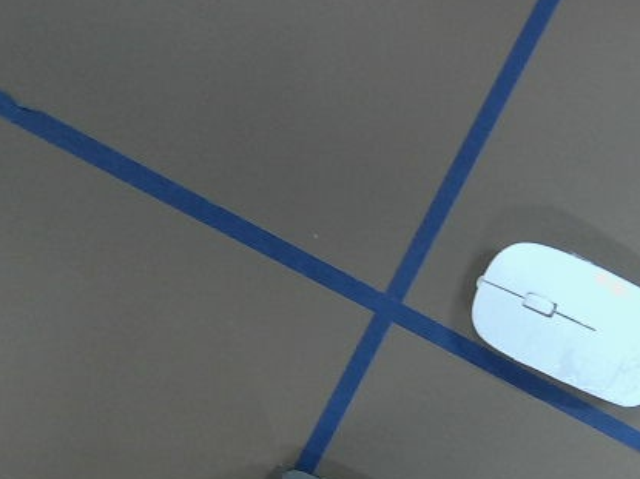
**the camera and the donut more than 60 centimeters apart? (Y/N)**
I can't answer that: there isn't a donut in the photo.

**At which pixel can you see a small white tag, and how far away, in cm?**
This photo doesn't show any small white tag.

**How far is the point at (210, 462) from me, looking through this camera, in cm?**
32.6 centimeters

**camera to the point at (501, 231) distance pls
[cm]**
35.2 centimeters

